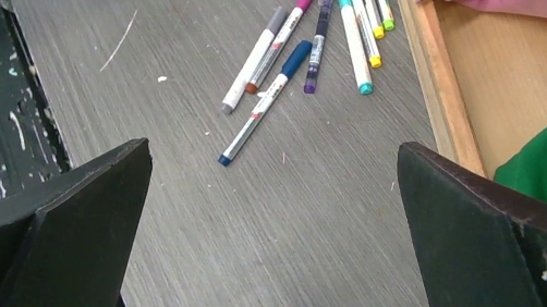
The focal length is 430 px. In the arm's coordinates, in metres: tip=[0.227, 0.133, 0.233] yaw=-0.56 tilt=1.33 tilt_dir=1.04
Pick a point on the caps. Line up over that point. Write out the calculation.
Caps: at (296, 59)
Going straight down, the gripper lands at: (309, 239)
Error right in the image: about -0.006 m
Error up in the image: about 0.162 m
Image right, in the arm's axes = (cos(yaw), sin(yaw)) = (cos(-0.56), sin(-0.56)) = (0.847, -0.531)
Image up, in the arm's axes = (-sin(yaw), cos(yaw)) = (0.531, 0.847)
Move = error right * image right + error up * image up = -0.006 * (0.847, -0.531) + 0.162 * (0.531, 0.847) = (0.081, 0.140) m
New position = tip + move = (0.227, 0.133) + (0.081, 0.140) = (0.308, 0.273) m
Length of the move = sqrt(0.081^2 + 0.140^2) = 0.162 m
Lined up already (within 0.02 m)? 0.162 >= 0.02, so no
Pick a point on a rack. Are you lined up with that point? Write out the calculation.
Rack: at (432, 50)
Going straight down, the gripper lands at: (309, 239)
Error right in the image: about 0.106 m
Error up in the image: about 0.134 m
Image right, in the arm's axes = (cos(yaw), sin(yaw)) = (cos(-0.56), sin(-0.56)) = (0.847, -0.531)
Image up, in the arm's axes = (-sin(yaw), cos(yaw)) = (0.531, 0.847)
Move = error right * image right + error up * image up = 0.106 * (0.847, -0.531) + 0.134 * (0.531, 0.847) = (0.161, 0.057) m
New position = tip + move = (0.227, 0.133) + (0.161, 0.057) = (0.388, 0.190) m
Length of the move = sqrt(0.161^2 + 0.057^2) = 0.171 m
Lined up (within 0.02 m)? 0.171 >= 0.02, so no
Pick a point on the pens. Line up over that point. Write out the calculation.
Pens: at (265, 102)
Going straight down, the gripper lands at: (309, 239)
Error right in the image: about -0.036 m
Error up in the image: about 0.120 m
Image right, in the arm's axes = (cos(yaw), sin(yaw)) = (cos(-0.56), sin(-0.56)) = (0.847, -0.531)
Image up, in the arm's axes = (-sin(yaw), cos(yaw)) = (0.531, 0.847)
Move = error right * image right + error up * image up = -0.036 * (0.847, -0.531) + 0.120 * (0.531, 0.847) = (0.033, 0.121) m
New position = tip + move = (0.227, 0.133) + (0.033, 0.121) = (0.260, 0.254) m
Length of the move = sqrt(0.033^2 + 0.121^2) = 0.125 m
Lined up already (within 0.02 m)? 0.125 >= 0.02, so no
